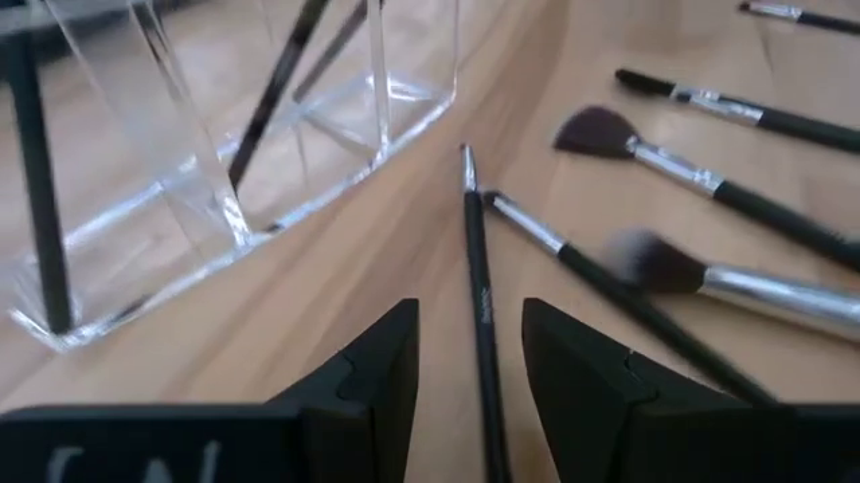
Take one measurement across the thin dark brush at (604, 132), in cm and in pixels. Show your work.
Actual size ≈ 2.9 cm
Edge pixels: (563, 125), (630, 137)
Size in the image = √((630 - 563)² + (137 - 125)²) = 68 px
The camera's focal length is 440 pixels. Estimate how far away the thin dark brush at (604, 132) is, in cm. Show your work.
Depth = focal length × actual size / size in the image = 440 × 2.9 / 68 = 18.8 cm
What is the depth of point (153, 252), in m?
0.15
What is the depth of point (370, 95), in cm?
22.1
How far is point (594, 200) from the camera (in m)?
0.16
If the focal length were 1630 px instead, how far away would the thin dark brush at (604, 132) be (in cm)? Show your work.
Depth = focal length × actual size / size in the image = 1630 × 2.9 / 68 = 69.5 cm
